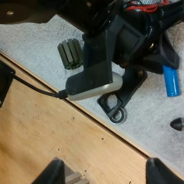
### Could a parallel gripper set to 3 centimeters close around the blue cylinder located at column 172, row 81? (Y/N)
Y

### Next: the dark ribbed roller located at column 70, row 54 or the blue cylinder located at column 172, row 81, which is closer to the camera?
The blue cylinder

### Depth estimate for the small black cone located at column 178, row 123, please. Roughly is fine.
About 0.36 meters

